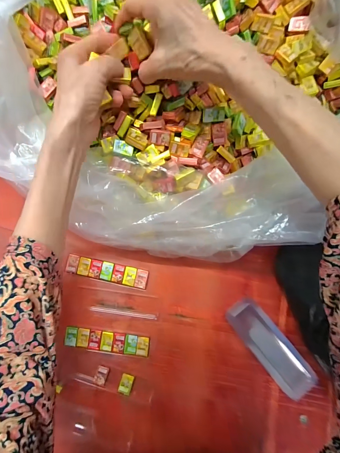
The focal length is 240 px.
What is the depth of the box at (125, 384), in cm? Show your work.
Endpoints: (129, 374), (122, 394)
Physical size ~ 3.0 cm
Size in the image = sqrt((129 - 122)**2 + (394 - 374)**2) = 21 px
Depth = focal length * physical size / size in the image = 240 * 3.0 / 21 = 34.3 cm
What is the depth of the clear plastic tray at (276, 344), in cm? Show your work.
Endpoints: (234, 304), (308, 392)
Physical size ~ 15.8 cm
Size in the image = sqrt((308 - 234)**2 + (392 - 304)**2) = 115 px
Depth = focal length * physical size / size in the image = 240 * 15.8 / 115 = 33.0 cm
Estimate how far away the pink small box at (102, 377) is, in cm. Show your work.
Endpoints: (104, 366), (97, 385)
Physical size ~ 2.8 cm
Size in the image = sqrt((104 - 97)**2 + (385 - 366)**2) = 20 px
Depth = focal length * physical size / size in the image = 240 * 2.8 / 20 = 33.6 cm
